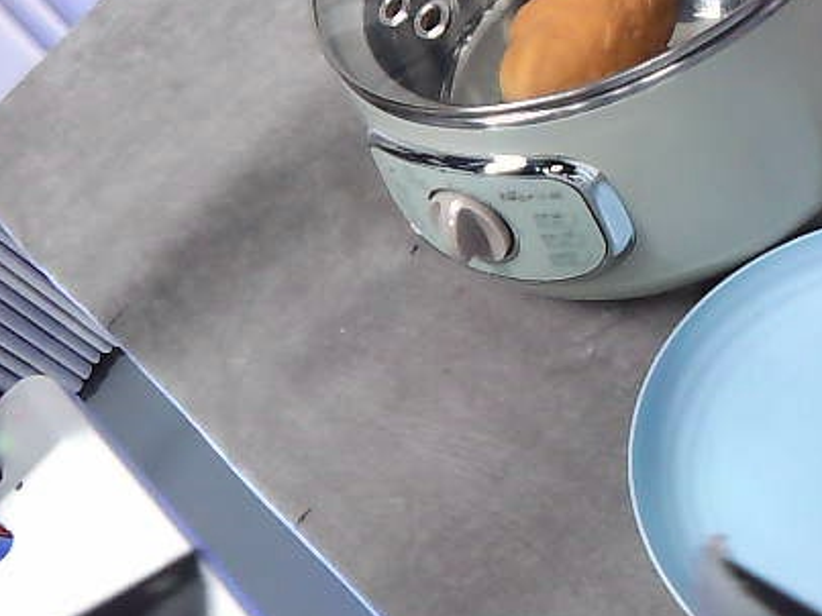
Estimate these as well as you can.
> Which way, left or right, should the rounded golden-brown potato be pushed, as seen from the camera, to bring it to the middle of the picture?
left
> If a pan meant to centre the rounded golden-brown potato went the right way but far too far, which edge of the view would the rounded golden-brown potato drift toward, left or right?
left
